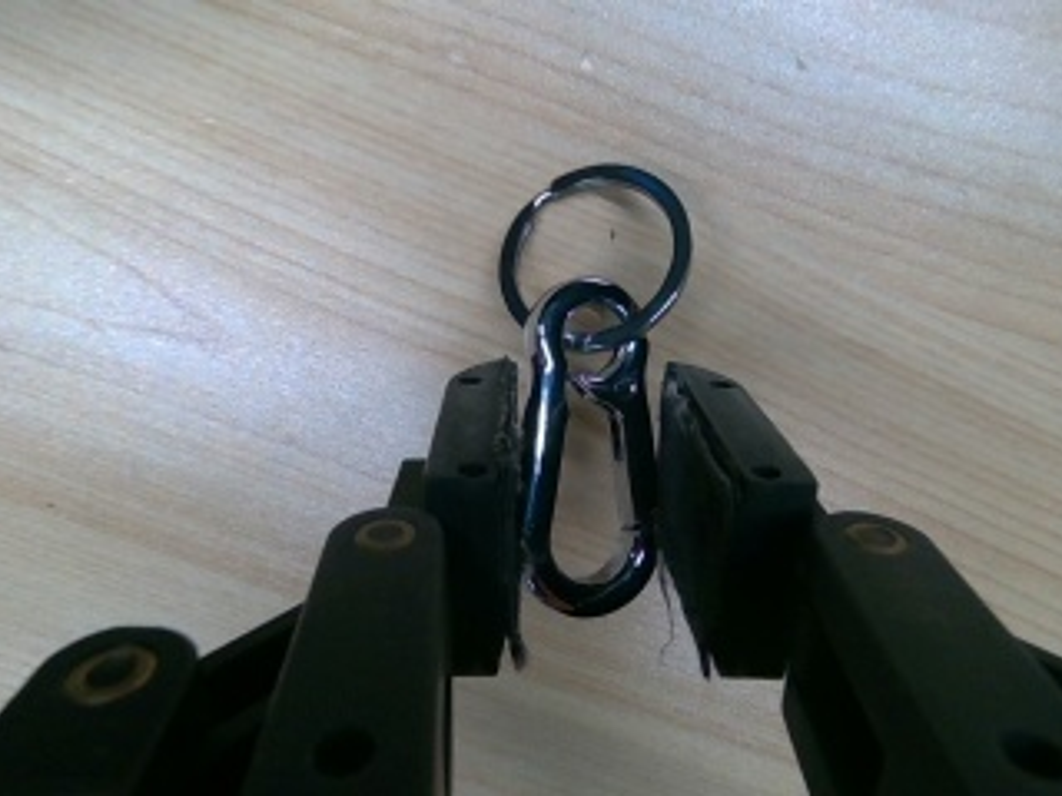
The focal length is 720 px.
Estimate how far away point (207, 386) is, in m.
0.123
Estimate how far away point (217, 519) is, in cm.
12.9
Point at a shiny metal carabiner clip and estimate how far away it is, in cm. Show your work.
Pixel: (595, 595)
Opposite edges: (589, 280), (589, 615)
Size in pixels = 615 - 280 = 335 px
Real size ≈ 4.7 cm
Distance from the camera = focal length · real size / size in pixels = 720 · 4.7 / 335 = 10.1 cm
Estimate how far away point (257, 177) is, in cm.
11.5
